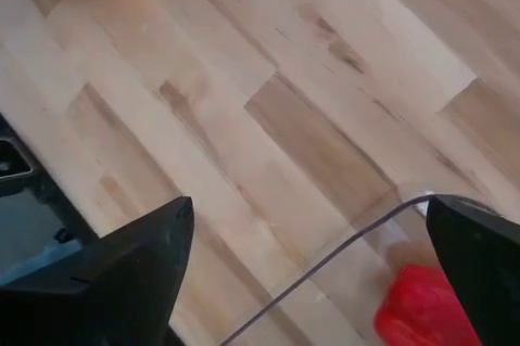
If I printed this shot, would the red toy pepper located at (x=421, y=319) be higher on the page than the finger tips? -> no
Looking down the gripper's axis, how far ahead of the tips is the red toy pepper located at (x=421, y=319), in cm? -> 6.2
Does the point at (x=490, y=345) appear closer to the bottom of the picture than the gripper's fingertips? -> yes
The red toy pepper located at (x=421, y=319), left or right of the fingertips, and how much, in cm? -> right: 7.0
